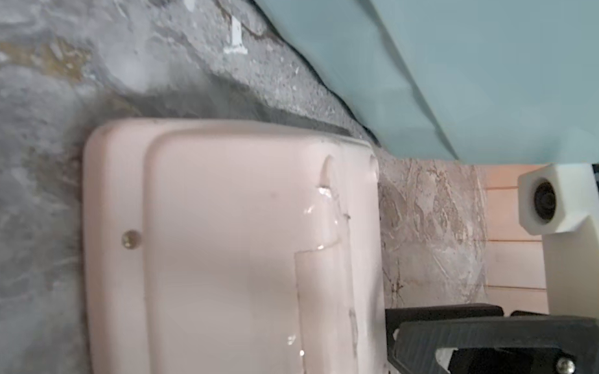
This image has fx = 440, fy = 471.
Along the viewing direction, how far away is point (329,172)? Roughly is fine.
Around 13 cm.
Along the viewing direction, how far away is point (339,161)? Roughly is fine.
Around 13 cm.
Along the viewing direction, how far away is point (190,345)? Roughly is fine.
Around 10 cm.
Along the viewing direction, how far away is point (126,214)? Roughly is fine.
Around 9 cm.
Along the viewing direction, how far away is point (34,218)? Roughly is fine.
Around 9 cm.
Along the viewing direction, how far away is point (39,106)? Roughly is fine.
Around 9 cm.
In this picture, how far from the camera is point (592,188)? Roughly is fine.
Around 20 cm.
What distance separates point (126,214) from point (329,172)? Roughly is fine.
Around 6 cm.
